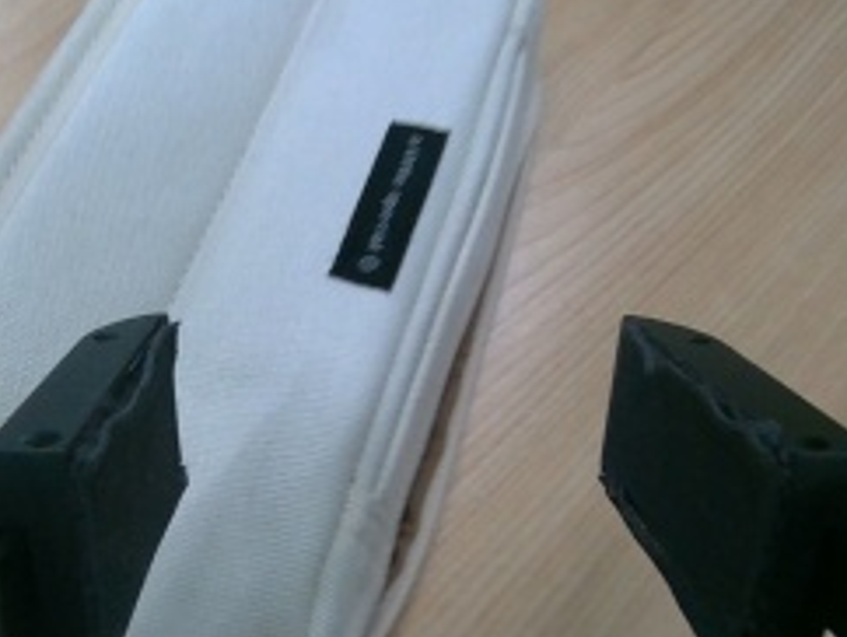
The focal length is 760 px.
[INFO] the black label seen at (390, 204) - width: 17 millimeters.
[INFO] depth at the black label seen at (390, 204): 203 millimeters.
